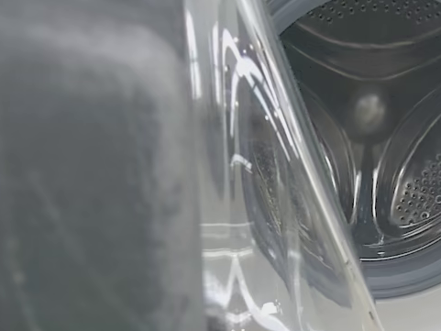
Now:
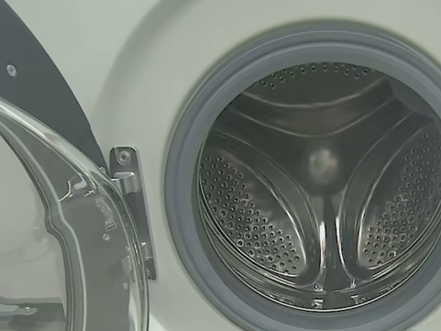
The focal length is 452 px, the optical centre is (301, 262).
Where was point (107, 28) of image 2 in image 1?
out of view
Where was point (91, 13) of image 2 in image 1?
out of view
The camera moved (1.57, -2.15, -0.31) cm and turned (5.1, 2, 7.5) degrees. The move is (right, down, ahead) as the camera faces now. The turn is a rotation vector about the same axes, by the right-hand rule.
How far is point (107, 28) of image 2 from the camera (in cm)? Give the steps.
Match in image 1: out of view, so can't triangulate
Depth by eye ≈ 34.0 cm
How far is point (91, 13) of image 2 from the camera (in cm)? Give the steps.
Match in image 1: out of view, so can't triangulate
Depth by eye ≈ 33.3 cm
